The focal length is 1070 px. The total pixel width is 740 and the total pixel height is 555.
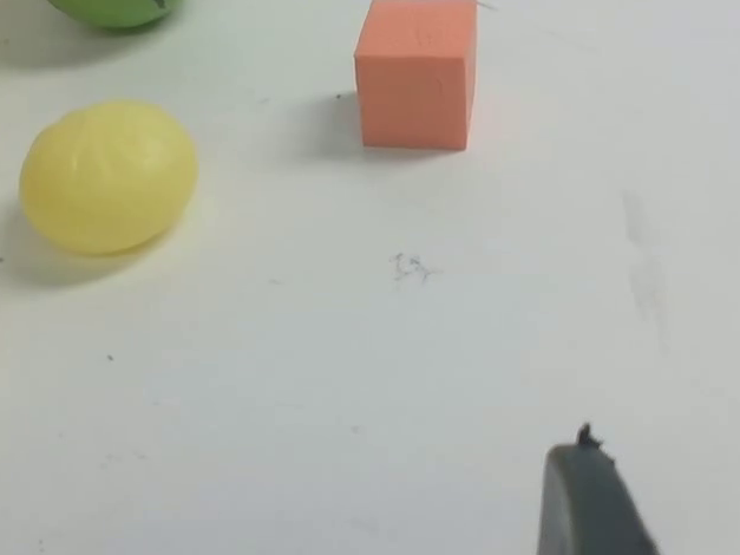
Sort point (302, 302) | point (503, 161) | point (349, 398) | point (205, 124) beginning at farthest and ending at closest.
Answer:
point (205, 124) → point (503, 161) → point (302, 302) → point (349, 398)

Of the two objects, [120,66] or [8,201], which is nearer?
[8,201]

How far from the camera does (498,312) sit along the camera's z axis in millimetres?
289

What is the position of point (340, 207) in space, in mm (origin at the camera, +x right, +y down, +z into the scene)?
(-9, -21, 327)

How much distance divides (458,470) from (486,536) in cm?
1.8

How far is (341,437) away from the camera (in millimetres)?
265

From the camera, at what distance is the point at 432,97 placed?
0.327 metres

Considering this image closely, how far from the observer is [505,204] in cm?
32.0

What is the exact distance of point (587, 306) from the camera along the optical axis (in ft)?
0.946

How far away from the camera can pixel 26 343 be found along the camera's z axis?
0.299m

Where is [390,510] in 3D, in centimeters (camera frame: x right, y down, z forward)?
(0.4, 5.4, 24.9)

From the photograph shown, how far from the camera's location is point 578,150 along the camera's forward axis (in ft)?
1.097

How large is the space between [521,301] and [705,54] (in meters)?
0.126

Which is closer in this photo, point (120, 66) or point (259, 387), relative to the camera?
point (259, 387)

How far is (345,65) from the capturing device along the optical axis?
0.382m

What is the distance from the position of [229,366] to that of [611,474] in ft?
0.623

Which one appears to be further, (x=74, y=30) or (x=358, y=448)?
(x=74, y=30)

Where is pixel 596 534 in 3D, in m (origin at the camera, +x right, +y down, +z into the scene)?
(0.020, 0.022, 0.096)

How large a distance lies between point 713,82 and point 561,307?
0.110 metres

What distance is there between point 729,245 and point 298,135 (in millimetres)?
139

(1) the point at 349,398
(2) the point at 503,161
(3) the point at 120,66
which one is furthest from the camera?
(3) the point at 120,66

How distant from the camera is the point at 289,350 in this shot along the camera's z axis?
11.32 inches
